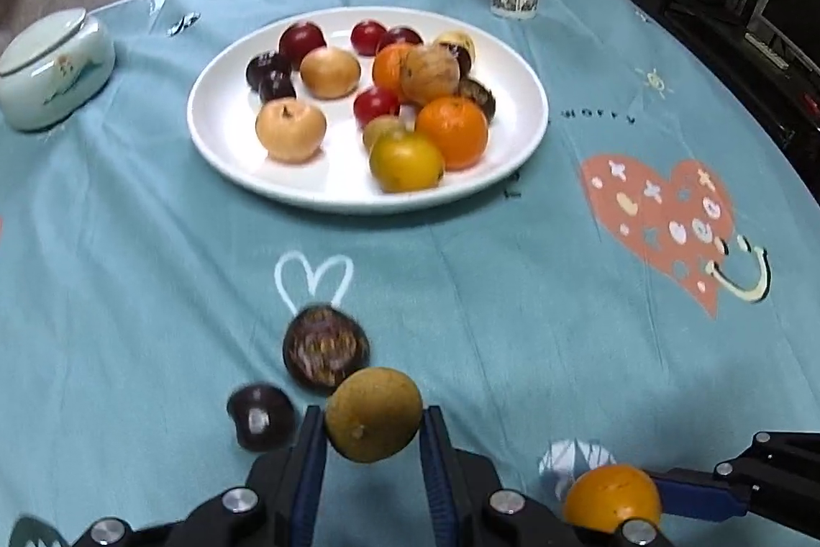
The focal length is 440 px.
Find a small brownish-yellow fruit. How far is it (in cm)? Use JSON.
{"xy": [373, 415], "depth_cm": 11.1}
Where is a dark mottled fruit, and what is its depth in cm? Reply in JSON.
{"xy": [326, 349], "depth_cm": 19.9}
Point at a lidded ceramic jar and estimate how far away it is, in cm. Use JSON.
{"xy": [53, 68], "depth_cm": 27.6}
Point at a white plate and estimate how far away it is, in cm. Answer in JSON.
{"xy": [228, 115], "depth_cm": 29.1}
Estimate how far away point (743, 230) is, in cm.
25.8
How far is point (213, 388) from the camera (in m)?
0.206
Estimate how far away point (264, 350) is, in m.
0.215
